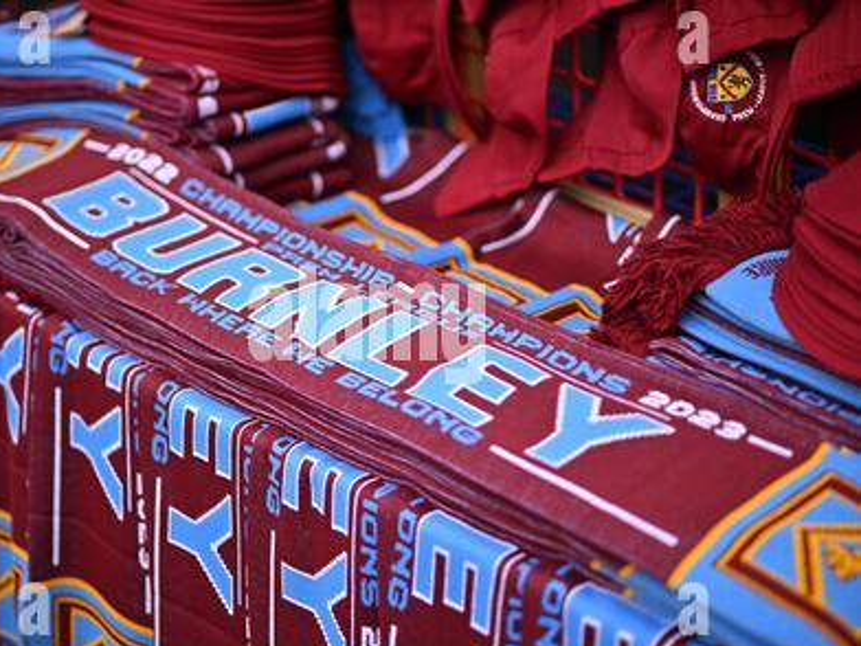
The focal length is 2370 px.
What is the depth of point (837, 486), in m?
1.60
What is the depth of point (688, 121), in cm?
191.6
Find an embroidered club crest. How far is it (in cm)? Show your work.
Location: (730, 88)
Edges: (697, 106), (763, 69)
Size in pixels = sqrt((763 - 697)^2 + (106 - 69)^2) = 76 px
Actual size ≈ 6.0 cm
Distance from the camera = focal length * actual size / size in pixels = 2370 * 6.0 / 76 = 187.1 cm
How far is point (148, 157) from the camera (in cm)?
207.4
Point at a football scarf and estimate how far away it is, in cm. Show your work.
Location: (488, 240)
Edges: (299, 205), (616, 271)
Size in pixels = sqrt((616 - 299)^2 + (271 - 205)^2) = 324 px
Actual size ≈ 28.1 cm
Distance from the camera = focal length * actual size / size in pixels = 2370 * 28.1 / 324 = 205.5 cm
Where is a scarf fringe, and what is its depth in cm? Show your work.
Location: (688, 269)
Edges: (594, 337), (796, 194)
Size in pixels = sqrt((796 - 594)^2 + (337 - 194)^2) = 247 px
Actual size ≈ 18.8 cm
Distance from the camera = focal length * actual size / size in pixels = 2370 * 18.8 / 247 = 180.4 cm
